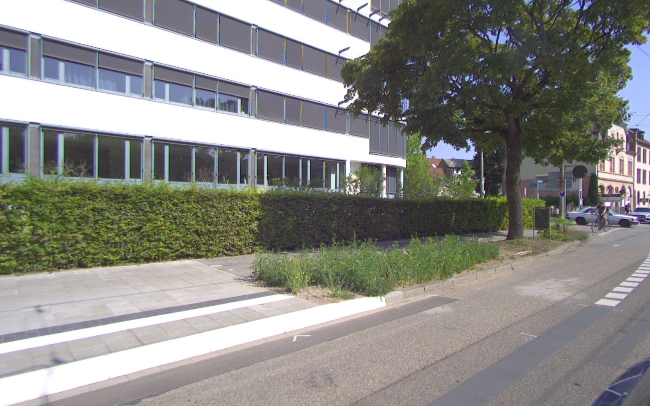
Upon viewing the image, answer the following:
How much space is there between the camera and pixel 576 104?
12.8m

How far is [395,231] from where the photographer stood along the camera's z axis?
1434 cm

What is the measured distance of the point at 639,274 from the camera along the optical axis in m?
8.45

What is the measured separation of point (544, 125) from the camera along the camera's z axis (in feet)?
47.3

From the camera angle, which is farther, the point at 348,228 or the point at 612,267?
the point at 348,228

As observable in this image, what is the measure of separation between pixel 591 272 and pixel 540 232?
916 cm

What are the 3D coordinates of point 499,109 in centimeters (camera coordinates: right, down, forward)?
(564, -290, 1237)

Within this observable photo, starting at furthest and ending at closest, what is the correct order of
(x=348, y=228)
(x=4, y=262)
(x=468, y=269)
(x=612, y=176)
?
(x=612, y=176) → (x=348, y=228) → (x=468, y=269) → (x=4, y=262)

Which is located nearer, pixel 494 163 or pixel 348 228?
pixel 348 228

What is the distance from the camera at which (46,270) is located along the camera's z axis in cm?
721

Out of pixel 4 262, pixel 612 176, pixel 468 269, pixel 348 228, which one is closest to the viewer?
pixel 4 262

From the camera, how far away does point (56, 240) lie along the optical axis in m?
7.29

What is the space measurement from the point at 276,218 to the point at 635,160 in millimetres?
69124

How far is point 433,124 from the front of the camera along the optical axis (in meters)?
11.6

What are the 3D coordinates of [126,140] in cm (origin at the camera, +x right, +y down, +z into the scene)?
(-976, -294, 1824)

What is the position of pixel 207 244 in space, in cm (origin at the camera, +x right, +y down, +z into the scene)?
(-295, 100, 940)

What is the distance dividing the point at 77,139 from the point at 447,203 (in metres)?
16.9

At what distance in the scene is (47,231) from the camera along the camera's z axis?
7150 millimetres

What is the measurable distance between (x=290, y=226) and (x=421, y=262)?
429 cm

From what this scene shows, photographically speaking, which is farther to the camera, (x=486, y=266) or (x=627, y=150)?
(x=627, y=150)

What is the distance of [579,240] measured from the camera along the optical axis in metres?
15.7

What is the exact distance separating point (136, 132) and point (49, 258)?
9.47 m

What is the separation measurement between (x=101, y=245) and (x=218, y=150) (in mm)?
14330
